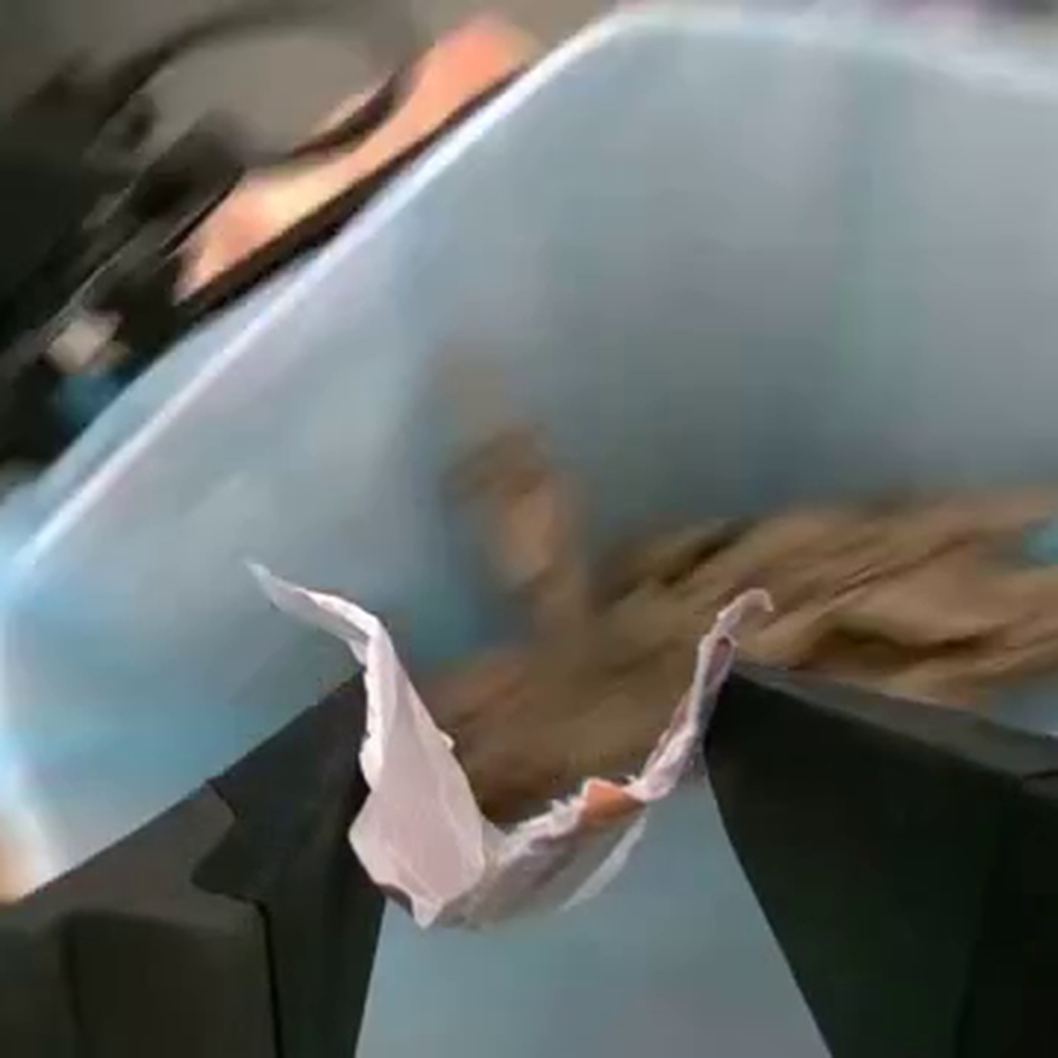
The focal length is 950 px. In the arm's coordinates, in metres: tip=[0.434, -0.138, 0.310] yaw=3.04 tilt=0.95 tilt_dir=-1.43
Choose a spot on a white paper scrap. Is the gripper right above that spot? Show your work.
White paper scrap: pixel (415, 792)
Where the gripper would land: (751, 996)
Error right in the picture ≈ -0.010 m
Error up in the picture ≈ -0.015 m, ignoring height (the point only appears above the landing spot because of the viewpoint)
Picture right, in the arm's axes = (cos(yaw), sin(yaw)) = (cos(3.04), sin(3.04)) = (-0.995, 0.101)
Picture up, in the arm's axes = (-sin(yaw), cos(yaw)) = (-0.101, -0.995)
Move = error right × picture right + error up × picture up = -0.010 × (-0.995, 0.101) + (-0.015) × (-0.101, -0.995) = (0.011, 0.014) m
New position = tip + move = (0.434, -0.138) + (0.011, 0.014) = (0.445, -0.124) m
Length of the move = √(0.011² + 0.014²) = 0.018 m
Lined up (within 0.02 m)? 0.018 < 0.02, so yes
